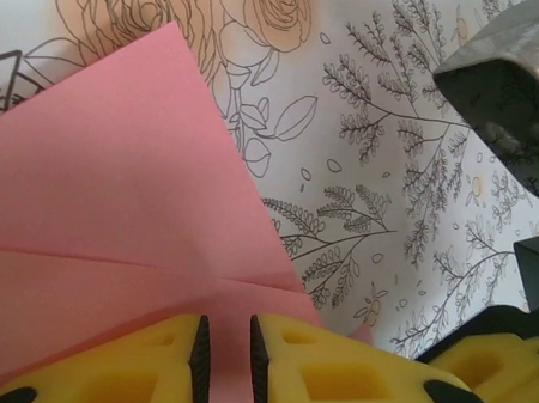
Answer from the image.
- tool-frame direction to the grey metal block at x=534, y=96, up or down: Up.
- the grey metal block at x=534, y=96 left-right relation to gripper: Right.
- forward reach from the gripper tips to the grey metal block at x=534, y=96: 7 mm.
